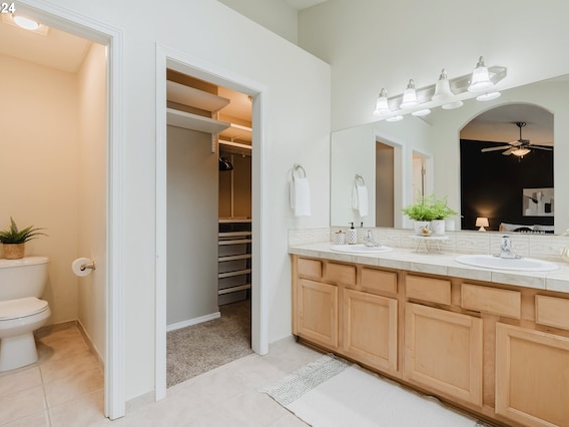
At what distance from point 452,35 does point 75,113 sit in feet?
11.4

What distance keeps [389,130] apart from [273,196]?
116cm

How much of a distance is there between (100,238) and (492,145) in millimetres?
2860

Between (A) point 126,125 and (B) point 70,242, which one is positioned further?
(B) point 70,242

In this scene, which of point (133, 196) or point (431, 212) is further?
point (431, 212)

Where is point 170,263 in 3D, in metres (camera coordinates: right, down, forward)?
(-1.10, 0.48, 2.93)

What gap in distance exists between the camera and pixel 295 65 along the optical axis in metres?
2.70

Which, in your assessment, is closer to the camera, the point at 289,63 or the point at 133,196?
the point at 133,196

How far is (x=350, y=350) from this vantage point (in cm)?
220

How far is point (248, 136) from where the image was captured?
13.2 feet

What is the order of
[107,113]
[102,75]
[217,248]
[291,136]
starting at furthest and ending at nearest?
[217,248] > [291,136] > [102,75] > [107,113]

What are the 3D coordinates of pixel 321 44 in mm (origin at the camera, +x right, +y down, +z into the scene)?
(383, -1755, 3118)

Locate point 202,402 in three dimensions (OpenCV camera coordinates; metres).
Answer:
(-0.49, 1.13, 1.82)

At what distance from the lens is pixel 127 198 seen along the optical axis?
5.68ft

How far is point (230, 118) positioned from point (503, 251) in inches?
148

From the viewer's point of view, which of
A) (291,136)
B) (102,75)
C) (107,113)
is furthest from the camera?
(291,136)

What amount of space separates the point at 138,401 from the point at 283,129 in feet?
7.07

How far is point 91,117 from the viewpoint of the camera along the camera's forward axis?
2.46 metres

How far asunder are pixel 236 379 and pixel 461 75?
269 cm

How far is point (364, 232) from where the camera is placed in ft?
9.02

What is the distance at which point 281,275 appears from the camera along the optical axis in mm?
2573

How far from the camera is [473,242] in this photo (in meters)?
2.12

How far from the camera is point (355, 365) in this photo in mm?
2224
